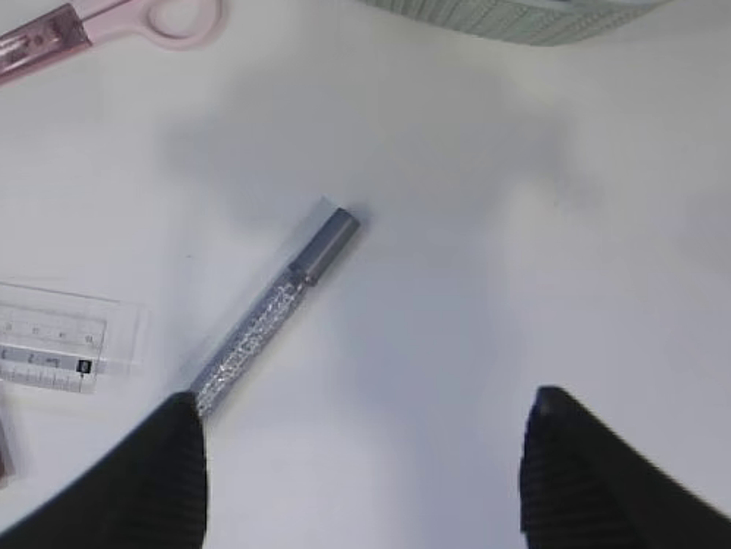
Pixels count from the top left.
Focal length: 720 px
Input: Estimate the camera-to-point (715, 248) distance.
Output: Estimated at 0.305 m.
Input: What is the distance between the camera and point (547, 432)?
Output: Roughly 0.106 m.
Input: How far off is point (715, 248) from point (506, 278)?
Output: About 0.090 m, straight-line.
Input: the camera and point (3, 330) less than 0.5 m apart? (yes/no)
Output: Yes.
